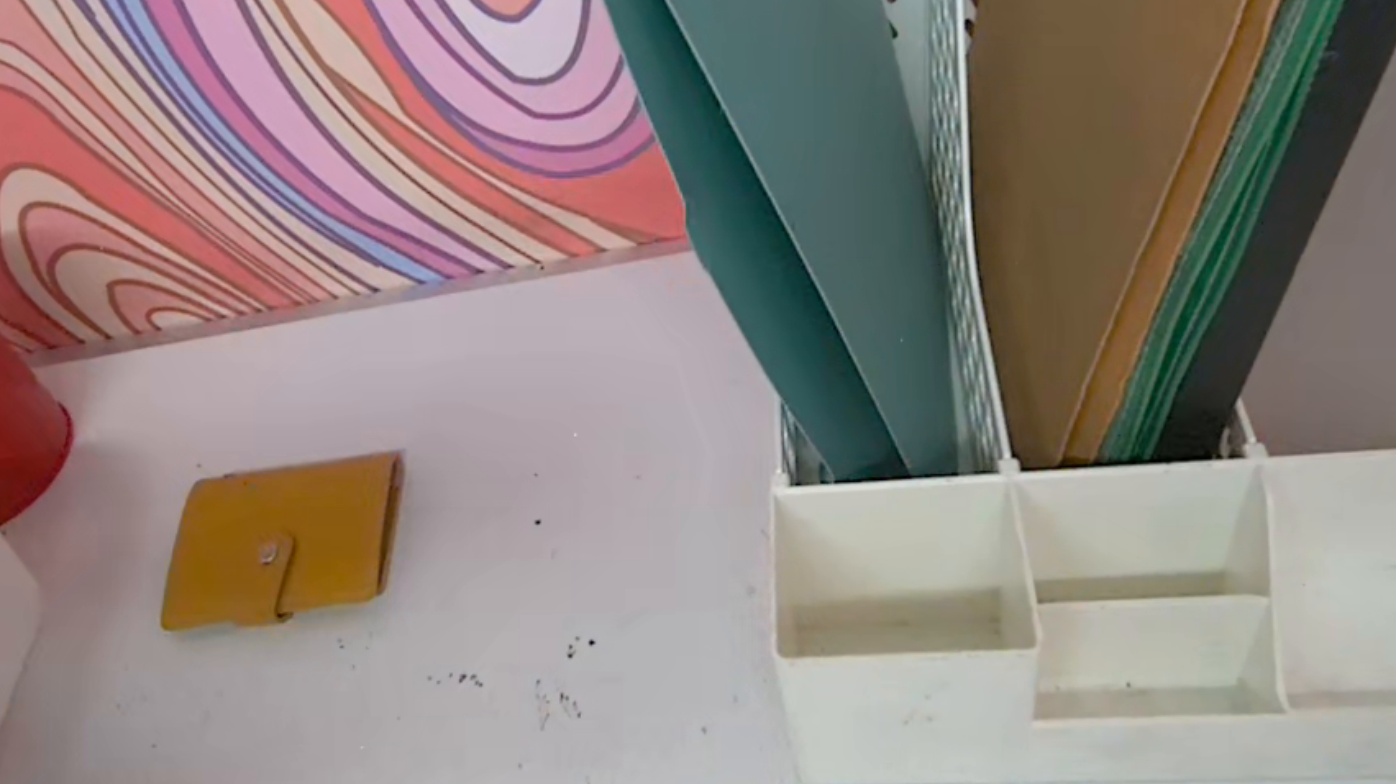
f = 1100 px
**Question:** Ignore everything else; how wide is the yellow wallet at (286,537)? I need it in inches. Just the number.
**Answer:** 2.8

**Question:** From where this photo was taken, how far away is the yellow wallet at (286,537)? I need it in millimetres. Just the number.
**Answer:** 521

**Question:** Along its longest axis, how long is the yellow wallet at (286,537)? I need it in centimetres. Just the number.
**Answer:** 11.0

